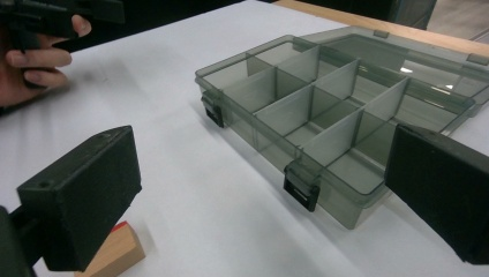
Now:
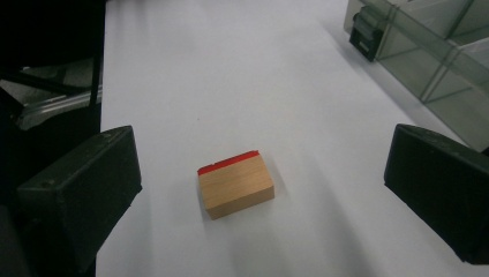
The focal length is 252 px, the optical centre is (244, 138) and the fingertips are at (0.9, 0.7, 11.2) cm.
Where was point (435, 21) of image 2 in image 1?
[251, 96]
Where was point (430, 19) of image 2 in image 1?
[247, 95]
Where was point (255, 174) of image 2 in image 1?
[117, 244]
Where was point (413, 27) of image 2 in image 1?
[232, 103]
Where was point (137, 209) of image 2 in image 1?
out of view
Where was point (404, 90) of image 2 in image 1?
[246, 145]
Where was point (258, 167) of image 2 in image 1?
[122, 237]
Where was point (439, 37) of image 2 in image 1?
[247, 111]
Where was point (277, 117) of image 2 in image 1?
[150, 187]
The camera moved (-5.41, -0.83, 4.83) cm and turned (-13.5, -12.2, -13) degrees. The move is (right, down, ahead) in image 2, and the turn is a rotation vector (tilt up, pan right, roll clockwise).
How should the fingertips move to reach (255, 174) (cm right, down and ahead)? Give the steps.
In image 1: (117, 244)
Lens distortion: small
Corrected for the turn = (117, 244) rotated by (13.5, 12.2, 13) degrees = (172, 153)
Disparity in x = 172 - 255 = -83 px
Pixels from centre = 172 - 244 = -72 px
Depth = (focal length * move right - pixels from centre * move ahead) / disparity = (252 * (-5.41) - (-72) * 4.83) / (-83) = (-1363.32 - (-347.76)) / (-83) = -1015.56 / (-83) = 12.2 cm
Right of the camera = (x - centre x) * depth / focal length = (255 - 244) * 12.2 / 252 = 0.5 cm
Down from the camera = (y - centre y) * depth / focal length = (174 - 138) * 12.2 / 252 = 1.7 cm
Offset = (right, down, depth) - fingertips = (0.5, 1.7, 12.2) - (0.9, 0.7, 11.2) = (-0.4, 1.0, 1.0) cm
Between the fingers? maybe
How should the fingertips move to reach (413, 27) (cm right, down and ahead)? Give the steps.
In image 1: (232, 103)
Lens distortion: small
Corrected for the turn = (232, 103) rotated by (13.5, 12.2, 13) degrees = (303, 43)
Disparity in x = 303 - 413 = -110 px
Pixels from centre = 303 - 244 = 59 px
Depth = (focal length * move right - pixels from centre * move ahead) / disparity = (252 * (-5.41) - 59 * 4.83) / (-110) = (-1363.32 - 284.97) / (-110) = -1648.29 / (-110) = 15.0 cm
Right of the camera ~ 10.2 cm
Down from the camera ~ -6.7 cm
Offset = (right, down, depth) - fingertips = (10.2, -6.7, 15.0) - (0.9, 0.7, 11.2) = (9.3, -7.4, 3.8) cm
Between the fingers? no
